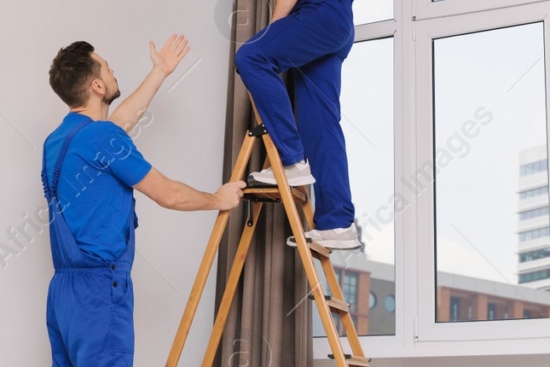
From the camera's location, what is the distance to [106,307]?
8.88 feet

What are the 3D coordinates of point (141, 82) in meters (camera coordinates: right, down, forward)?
(-0.50, -0.39, 3.64)

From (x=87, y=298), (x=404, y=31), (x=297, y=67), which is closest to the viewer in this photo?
(x=87, y=298)

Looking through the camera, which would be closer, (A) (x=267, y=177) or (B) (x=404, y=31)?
(A) (x=267, y=177)

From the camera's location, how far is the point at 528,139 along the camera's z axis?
3.51m

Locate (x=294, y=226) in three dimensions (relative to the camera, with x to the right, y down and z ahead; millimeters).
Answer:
(66, 138, 2965)

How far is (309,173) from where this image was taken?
3.08 m

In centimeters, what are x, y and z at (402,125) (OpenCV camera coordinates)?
(52, -23, 372)

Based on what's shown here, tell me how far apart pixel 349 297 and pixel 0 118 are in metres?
1.51

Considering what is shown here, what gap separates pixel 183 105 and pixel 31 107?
29.7 inches

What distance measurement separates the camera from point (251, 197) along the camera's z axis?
316cm

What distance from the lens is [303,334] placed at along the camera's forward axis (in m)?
3.45

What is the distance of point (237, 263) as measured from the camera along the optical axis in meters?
3.38

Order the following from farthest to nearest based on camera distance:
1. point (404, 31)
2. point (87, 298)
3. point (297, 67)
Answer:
point (404, 31), point (297, 67), point (87, 298)

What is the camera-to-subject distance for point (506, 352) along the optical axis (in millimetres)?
3200

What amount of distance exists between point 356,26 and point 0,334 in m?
1.92

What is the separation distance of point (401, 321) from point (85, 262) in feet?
4.48

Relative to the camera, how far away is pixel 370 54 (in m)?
3.92

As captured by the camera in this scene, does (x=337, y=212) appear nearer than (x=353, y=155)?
Yes

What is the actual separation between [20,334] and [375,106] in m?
1.67

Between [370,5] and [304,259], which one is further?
[370,5]

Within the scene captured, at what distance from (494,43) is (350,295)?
118 cm

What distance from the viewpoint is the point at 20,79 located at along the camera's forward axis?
318cm
